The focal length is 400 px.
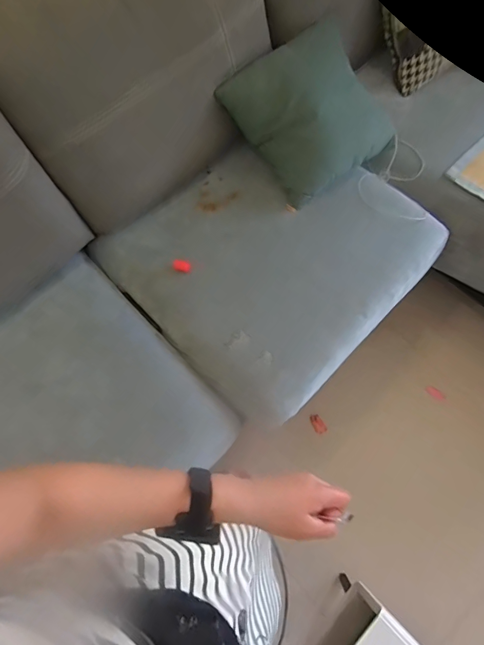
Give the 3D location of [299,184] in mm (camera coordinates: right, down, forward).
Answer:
(151, -366, 1056)

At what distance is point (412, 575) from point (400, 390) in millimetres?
583

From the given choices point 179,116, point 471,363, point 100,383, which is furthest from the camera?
point 471,363

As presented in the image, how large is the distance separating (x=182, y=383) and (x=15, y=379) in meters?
0.394

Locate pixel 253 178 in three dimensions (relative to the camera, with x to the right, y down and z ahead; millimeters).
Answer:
(30, -395, 1096)

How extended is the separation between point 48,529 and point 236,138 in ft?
3.408

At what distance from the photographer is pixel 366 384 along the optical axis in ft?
4.987

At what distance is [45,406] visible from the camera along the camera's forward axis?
906mm

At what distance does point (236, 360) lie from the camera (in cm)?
94.8

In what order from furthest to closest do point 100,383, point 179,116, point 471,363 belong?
point 471,363 > point 179,116 > point 100,383

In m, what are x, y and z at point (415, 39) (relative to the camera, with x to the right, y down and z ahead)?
(0.508, -0.829, 1.168)

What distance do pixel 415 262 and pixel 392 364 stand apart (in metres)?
0.604

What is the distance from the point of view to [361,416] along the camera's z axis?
1496mm

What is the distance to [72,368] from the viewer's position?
0.933 metres

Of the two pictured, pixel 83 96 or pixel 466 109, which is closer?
pixel 83 96

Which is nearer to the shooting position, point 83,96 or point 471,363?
point 83,96

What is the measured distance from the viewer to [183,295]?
101.6 cm

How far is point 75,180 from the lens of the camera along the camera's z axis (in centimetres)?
100.2

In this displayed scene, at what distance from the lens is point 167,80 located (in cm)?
95.7

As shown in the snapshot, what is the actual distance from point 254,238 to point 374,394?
0.827 m

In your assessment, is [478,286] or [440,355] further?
[440,355]

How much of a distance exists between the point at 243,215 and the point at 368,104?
48.9 cm

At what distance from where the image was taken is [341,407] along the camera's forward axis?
152.6cm
